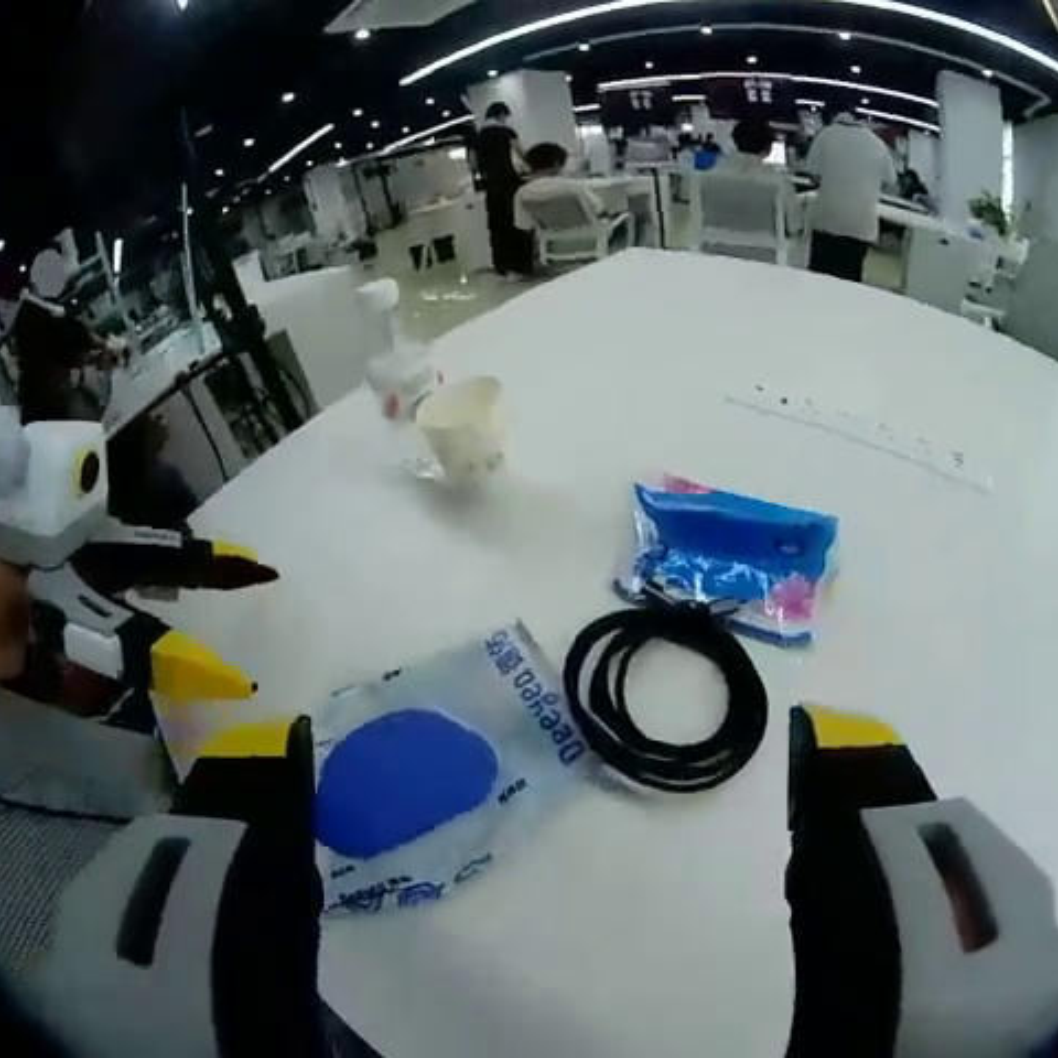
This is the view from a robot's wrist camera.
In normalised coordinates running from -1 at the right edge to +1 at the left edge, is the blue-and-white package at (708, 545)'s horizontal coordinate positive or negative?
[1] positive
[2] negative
[2]
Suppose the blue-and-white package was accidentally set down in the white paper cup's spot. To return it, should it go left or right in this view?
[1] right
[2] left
[1]
